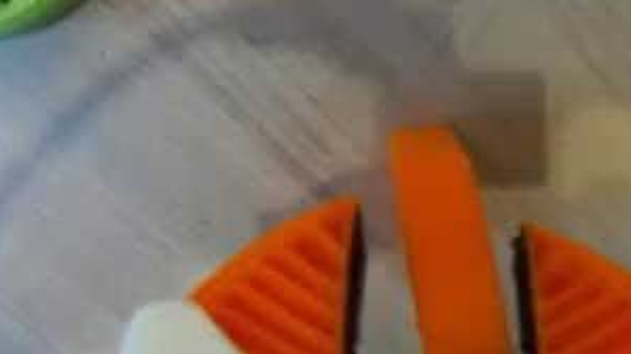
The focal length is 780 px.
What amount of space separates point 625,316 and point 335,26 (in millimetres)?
124

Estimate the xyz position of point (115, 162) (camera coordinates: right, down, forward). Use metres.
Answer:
(-0.060, -0.004, 0.247)

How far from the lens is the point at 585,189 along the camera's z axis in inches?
9.54

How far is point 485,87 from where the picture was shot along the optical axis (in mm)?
237

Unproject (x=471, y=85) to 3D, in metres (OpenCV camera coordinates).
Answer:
(0.048, -0.028, 0.237)

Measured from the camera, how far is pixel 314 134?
0.796ft

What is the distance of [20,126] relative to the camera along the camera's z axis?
24.6cm

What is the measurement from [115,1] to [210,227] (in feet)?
0.237

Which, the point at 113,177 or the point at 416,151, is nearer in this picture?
the point at 416,151

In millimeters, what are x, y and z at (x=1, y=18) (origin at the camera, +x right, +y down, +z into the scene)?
(-81, -41, 219)

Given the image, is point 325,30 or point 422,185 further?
point 325,30

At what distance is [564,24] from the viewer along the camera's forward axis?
232 mm

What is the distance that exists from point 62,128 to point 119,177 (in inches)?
0.84

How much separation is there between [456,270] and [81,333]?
0.448ft

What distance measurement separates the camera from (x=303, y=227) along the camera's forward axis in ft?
0.601

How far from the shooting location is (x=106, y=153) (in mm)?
246

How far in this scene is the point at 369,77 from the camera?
23.8cm

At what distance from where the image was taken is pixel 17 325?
0.259 meters

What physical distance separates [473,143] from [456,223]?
0.188 feet

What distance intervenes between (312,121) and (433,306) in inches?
3.32
